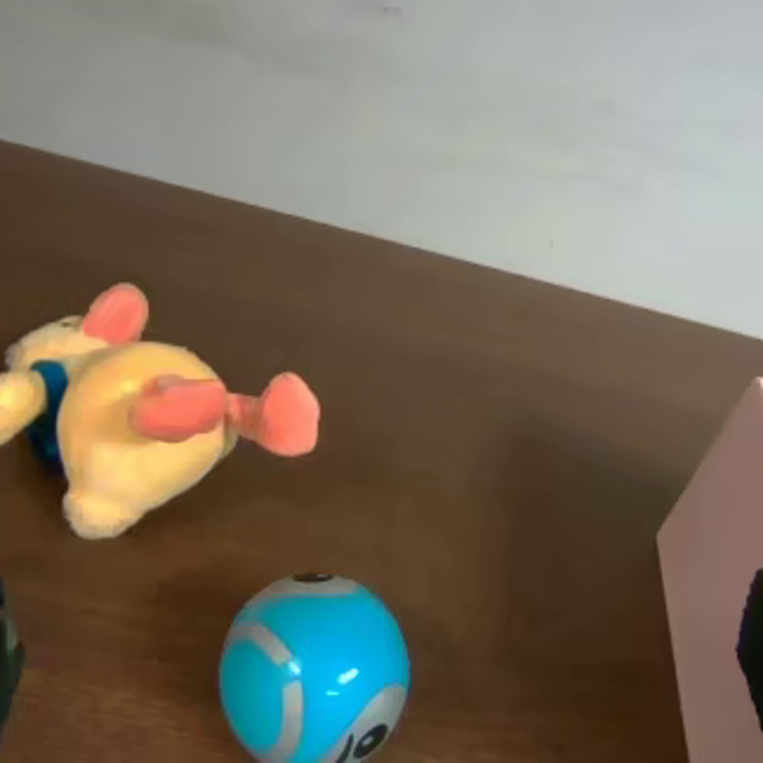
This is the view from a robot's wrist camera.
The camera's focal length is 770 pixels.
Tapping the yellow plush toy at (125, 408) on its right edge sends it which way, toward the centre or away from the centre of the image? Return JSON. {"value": "away from the centre"}
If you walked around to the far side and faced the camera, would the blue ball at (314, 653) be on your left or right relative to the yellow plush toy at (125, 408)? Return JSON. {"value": "left"}
